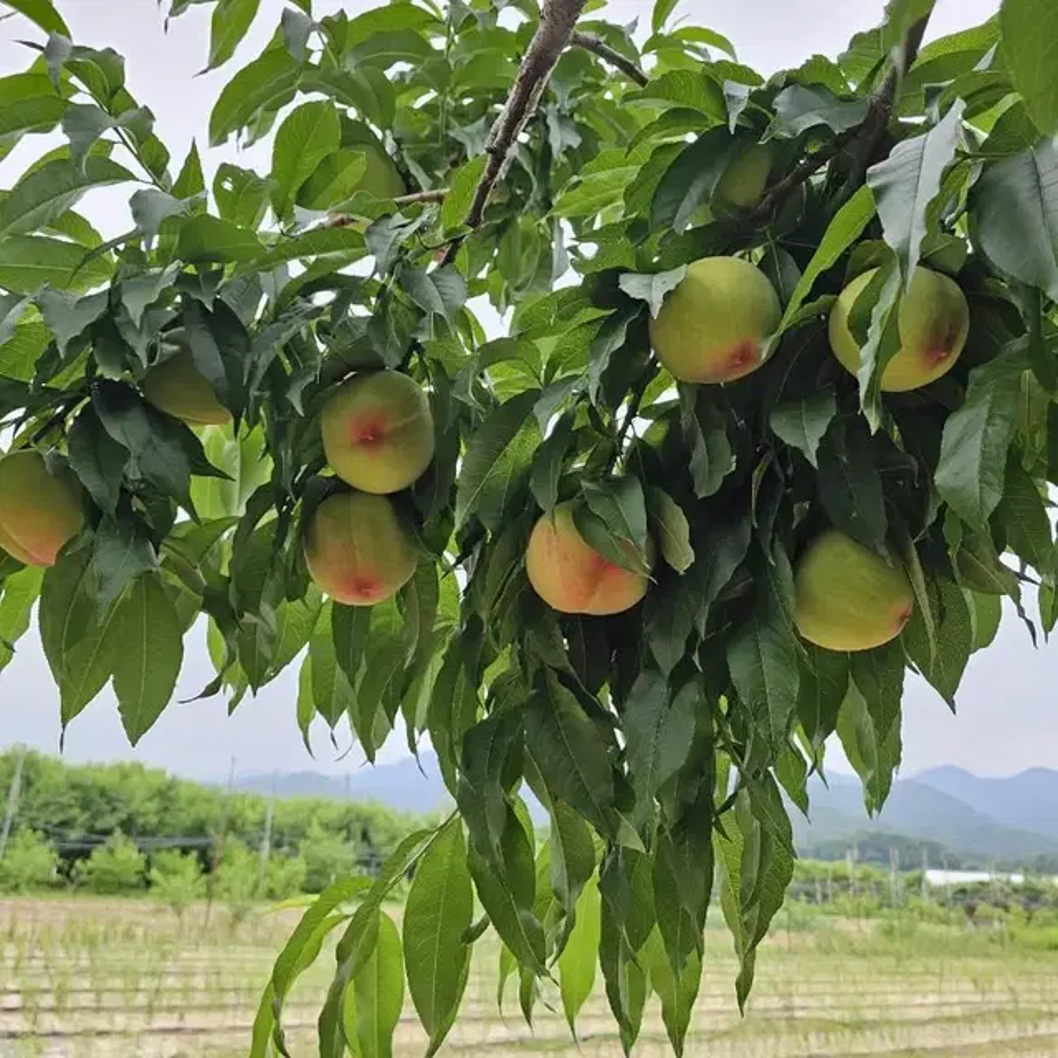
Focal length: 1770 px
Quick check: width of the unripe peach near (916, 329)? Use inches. 2.7 in
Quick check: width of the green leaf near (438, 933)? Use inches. 1.4 in
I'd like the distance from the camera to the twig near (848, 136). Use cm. 91.4 cm
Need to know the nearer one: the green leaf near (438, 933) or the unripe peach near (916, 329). the unripe peach
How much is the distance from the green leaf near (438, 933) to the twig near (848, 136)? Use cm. 50.9 cm
